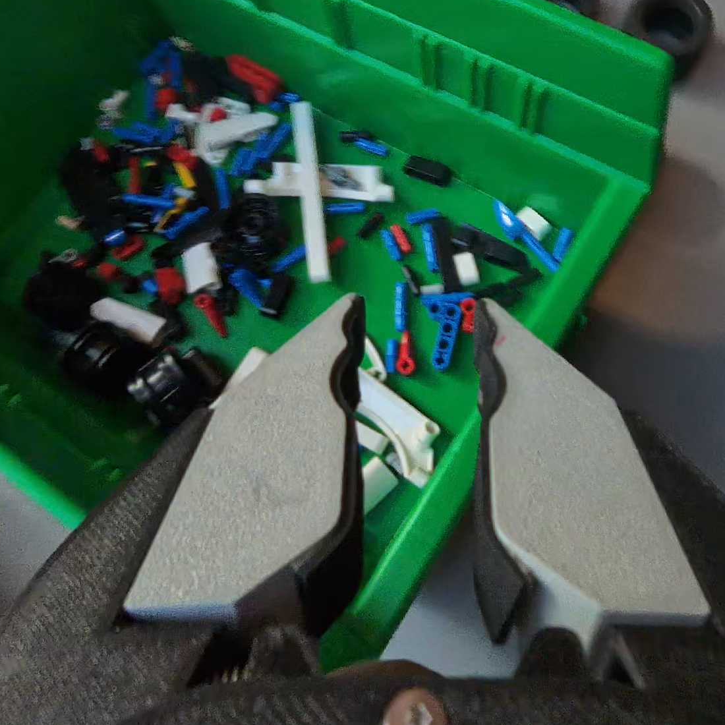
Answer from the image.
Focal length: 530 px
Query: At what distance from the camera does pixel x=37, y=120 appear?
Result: Approximately 29.1 centimetres.
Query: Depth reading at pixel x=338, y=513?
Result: Approximately 7.7 centimetres.
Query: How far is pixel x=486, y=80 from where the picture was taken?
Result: Approximately 20.1 centimetres.
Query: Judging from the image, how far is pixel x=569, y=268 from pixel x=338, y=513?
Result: Approximately 15.6 centimetres.
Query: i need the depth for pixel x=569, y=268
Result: Approximately 19.5 centimetres.
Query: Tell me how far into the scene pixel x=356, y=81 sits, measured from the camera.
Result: Approximately 24.8 centimetres.
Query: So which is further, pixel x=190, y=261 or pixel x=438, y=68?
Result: Pixel x=190, y=261.
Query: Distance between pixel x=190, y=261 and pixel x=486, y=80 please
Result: Approximately 16.0 centimetres.
